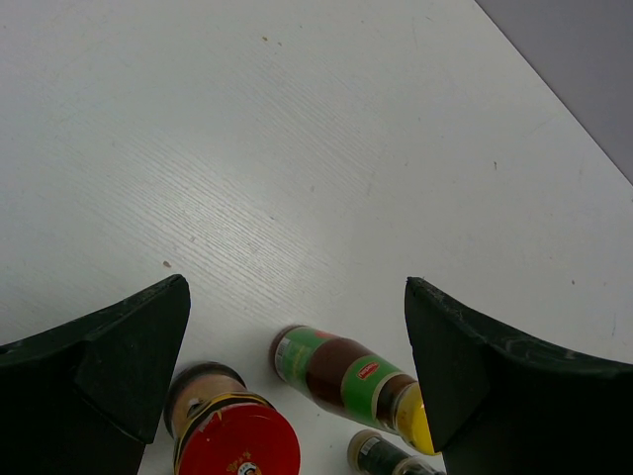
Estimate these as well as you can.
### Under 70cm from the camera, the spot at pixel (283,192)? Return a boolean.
True

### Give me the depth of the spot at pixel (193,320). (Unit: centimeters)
32.5cm.

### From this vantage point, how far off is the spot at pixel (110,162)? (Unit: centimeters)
30.9cm.

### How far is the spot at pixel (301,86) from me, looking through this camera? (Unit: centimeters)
38.4cm.

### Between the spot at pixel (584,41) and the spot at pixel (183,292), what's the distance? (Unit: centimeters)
57.3cm.

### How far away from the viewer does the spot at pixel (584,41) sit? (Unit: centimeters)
47.4cm.

